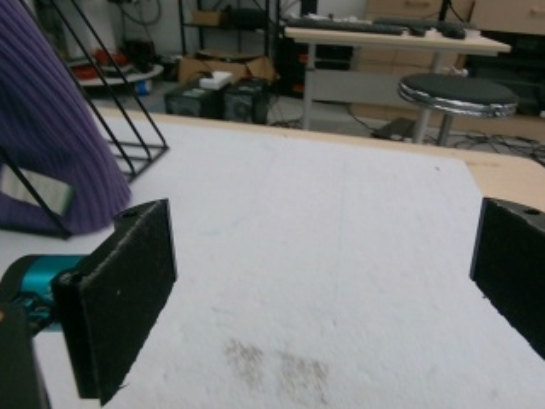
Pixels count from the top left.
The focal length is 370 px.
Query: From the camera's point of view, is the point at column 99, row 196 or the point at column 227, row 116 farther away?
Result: point at column 227, row 116
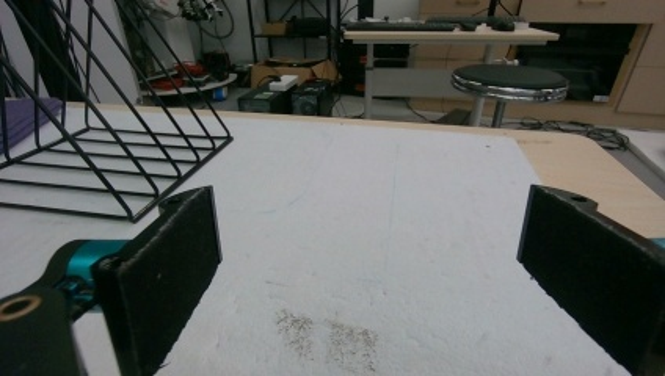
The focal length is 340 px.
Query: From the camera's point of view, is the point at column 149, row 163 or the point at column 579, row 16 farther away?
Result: point at column 579, row 16
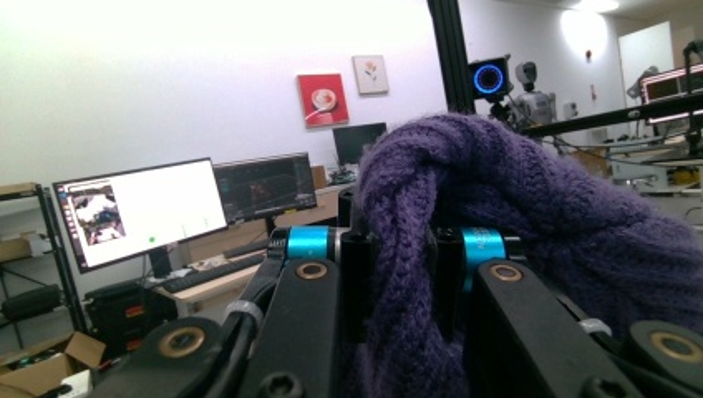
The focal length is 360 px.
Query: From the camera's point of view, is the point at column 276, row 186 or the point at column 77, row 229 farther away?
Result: point at column 276, row 186
